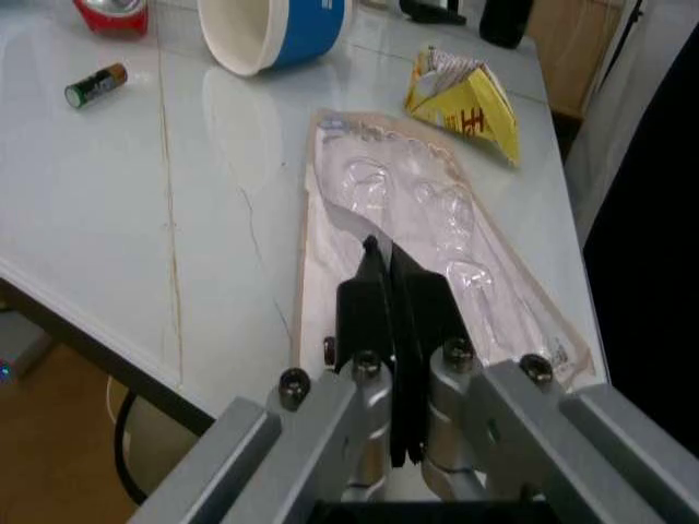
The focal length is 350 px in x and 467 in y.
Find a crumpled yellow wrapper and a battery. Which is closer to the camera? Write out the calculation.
Crumpled yellow wrapper: at (464, 102), depth ~ 26.6 cm
Battery: at (97, 85), depth ~ 21.6 cm
Compare the depths: 21.6 < 26.6
Closer to the camera: battery
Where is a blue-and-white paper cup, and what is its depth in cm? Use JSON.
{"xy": [274, 31], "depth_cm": 25.9}
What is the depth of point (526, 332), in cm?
15.6
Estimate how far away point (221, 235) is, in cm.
16.1
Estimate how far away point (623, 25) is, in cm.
161.5
